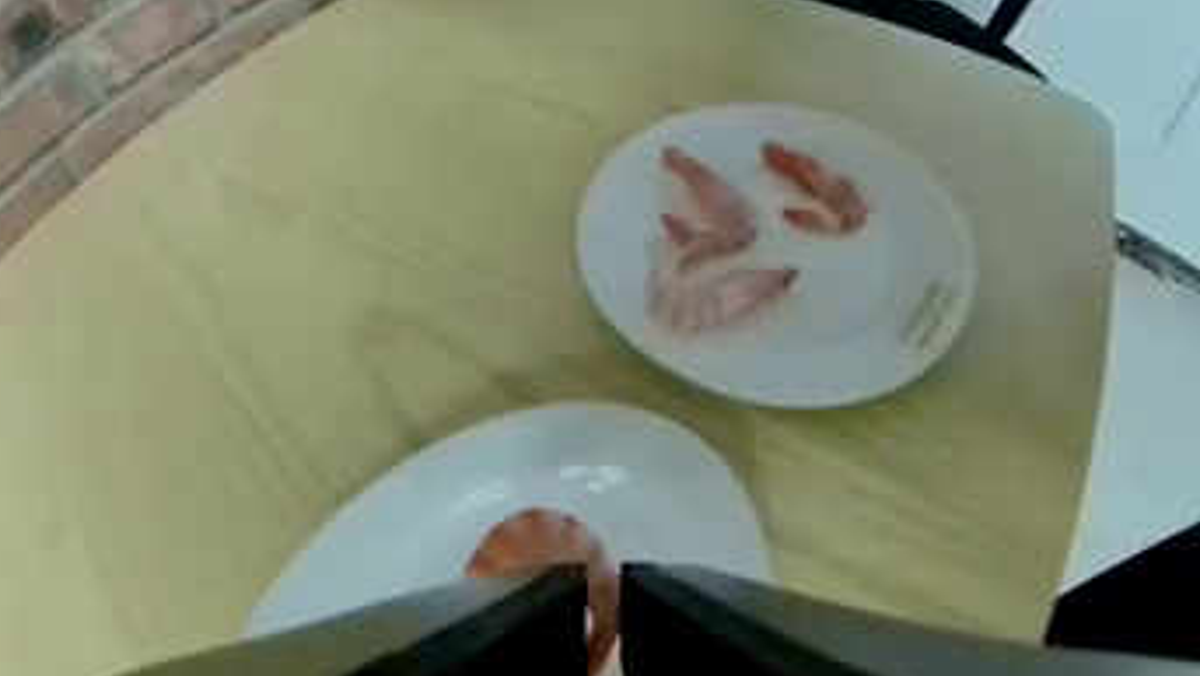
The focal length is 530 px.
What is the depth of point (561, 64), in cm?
30.5
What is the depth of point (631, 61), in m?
0.299
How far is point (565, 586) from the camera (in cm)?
9.3
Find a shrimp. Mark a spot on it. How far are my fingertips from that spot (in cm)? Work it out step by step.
Where the fingertips would meet: pixel (632, 545), depth ≈ 11.0 cm
Shrimp: pixel (722, 299), depth ≈ 18.5 cm
Forward = object depth − fingertip depth = 18.5 − 11.0 = 7.5 cm
Right of the fingertips ≈ 3.7 cm
Down from the fingertips ≈ -5.5 cm
Distance = √(forward² + right² + down²) = √(7.5² + 3.7² + (-5.5)²) = 10.0 cm
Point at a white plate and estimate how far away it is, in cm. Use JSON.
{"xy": [872, 306], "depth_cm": 18.0}
